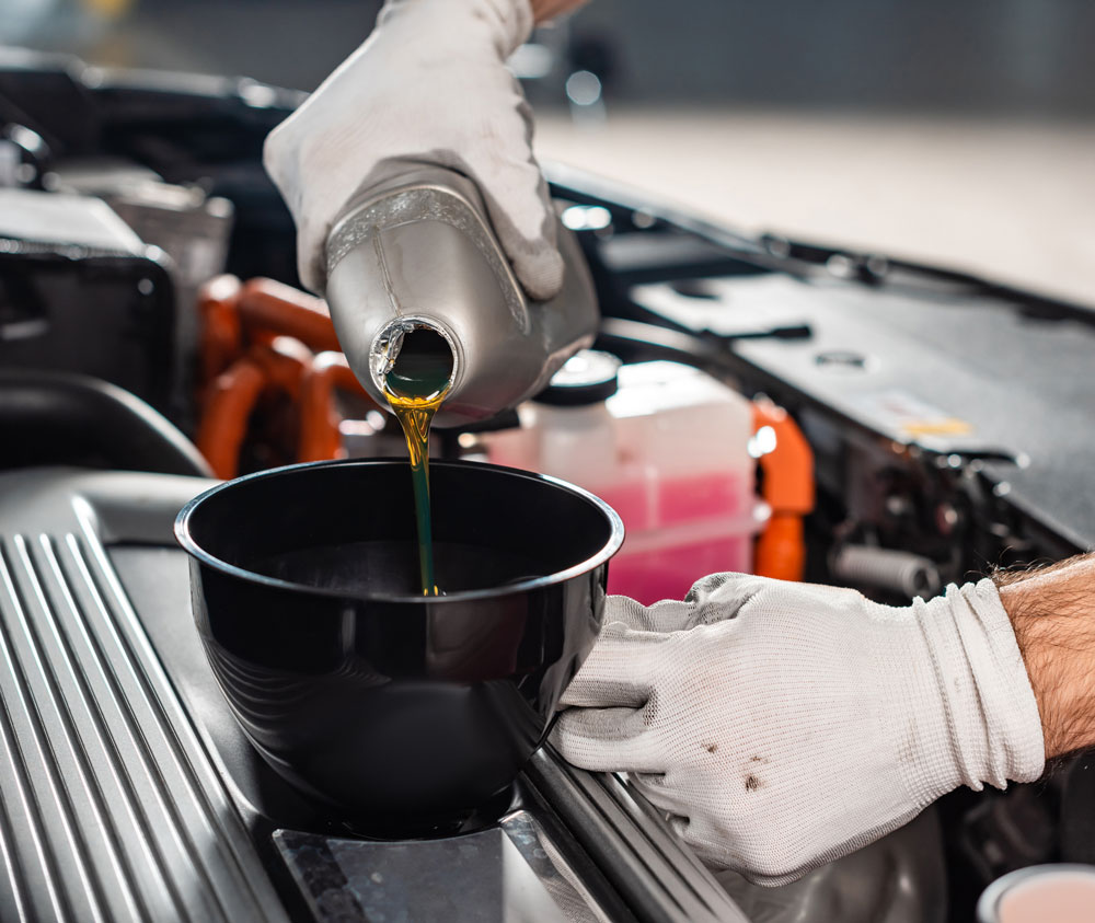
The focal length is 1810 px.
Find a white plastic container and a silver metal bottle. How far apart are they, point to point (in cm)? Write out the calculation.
White plastic container: at (649, 466), depth ≈ 98.6 cm
Silver metal bottle: at (449, 296), depth ≈ 72.9 cm
Offset across the image ≈ 11.8 cm
Depth offset = 98.6 − 72.9 = 25.7 cm
Straight-line distance = √(offset across the image² + depth offset²) = √(11.8² + 25.7²) = 28.3 cm
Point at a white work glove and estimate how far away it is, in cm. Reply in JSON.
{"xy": [802, 715], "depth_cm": 71.2}
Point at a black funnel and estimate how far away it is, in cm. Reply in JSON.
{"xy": [389, 644], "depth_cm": 60.0}
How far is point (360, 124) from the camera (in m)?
0.816
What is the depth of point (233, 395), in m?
1.274
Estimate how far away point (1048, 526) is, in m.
0.919
